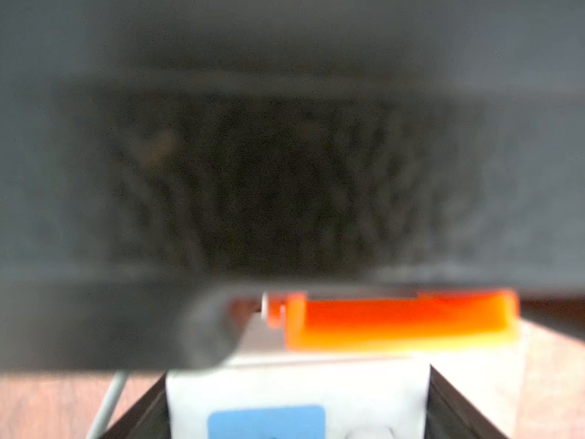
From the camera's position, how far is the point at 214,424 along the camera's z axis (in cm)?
7.3

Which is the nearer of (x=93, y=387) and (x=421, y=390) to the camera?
(x=421, y=390)

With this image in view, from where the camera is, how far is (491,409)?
0.337 feet

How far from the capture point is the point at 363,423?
7.3 cm

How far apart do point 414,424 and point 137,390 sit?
0.10 m

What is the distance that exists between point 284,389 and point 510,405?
10.8 centimetres

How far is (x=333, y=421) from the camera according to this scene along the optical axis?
0.238 feet

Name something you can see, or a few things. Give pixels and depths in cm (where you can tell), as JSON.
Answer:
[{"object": "blue panel", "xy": [266, 421], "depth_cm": 7.3}, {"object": "orange latch", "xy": [397, 323]}]

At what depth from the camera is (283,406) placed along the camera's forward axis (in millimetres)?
72

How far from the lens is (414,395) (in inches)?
2.88

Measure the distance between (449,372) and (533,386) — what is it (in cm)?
4.1

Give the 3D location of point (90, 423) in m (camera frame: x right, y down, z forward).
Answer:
(-0.077, 0.073, 0.098)

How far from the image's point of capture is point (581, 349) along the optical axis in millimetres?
99

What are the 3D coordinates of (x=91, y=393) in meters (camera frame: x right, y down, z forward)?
(-0.075, 0.061, 0.095)

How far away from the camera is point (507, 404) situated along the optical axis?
0.336 feet

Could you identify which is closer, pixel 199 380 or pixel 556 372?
pixel 199 380

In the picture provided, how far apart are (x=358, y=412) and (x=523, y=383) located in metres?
0.09
